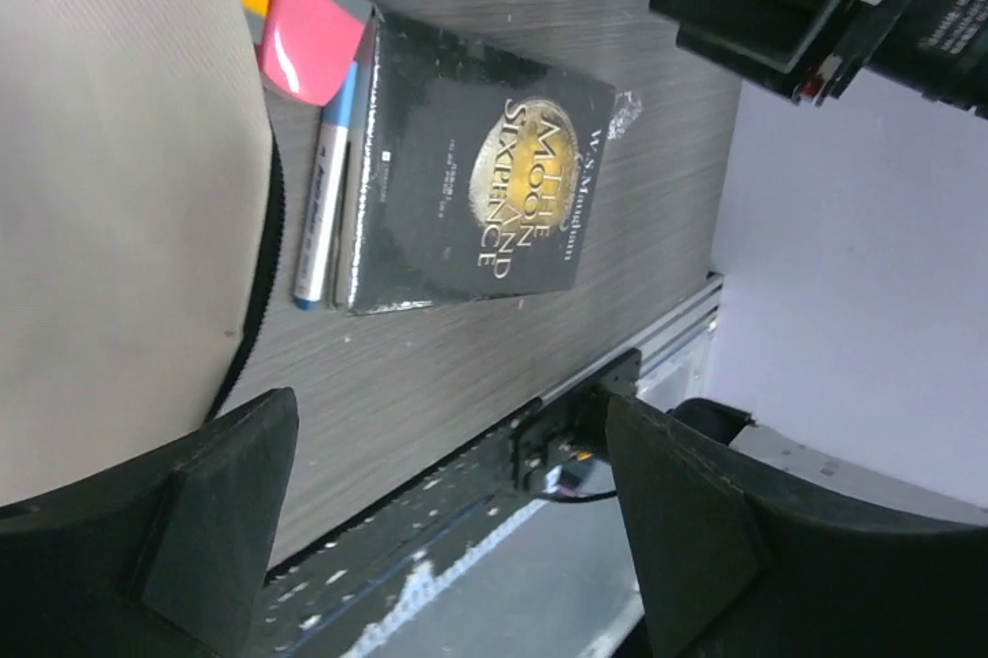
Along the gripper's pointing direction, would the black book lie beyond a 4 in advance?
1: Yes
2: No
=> 1
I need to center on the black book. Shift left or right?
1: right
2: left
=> 1
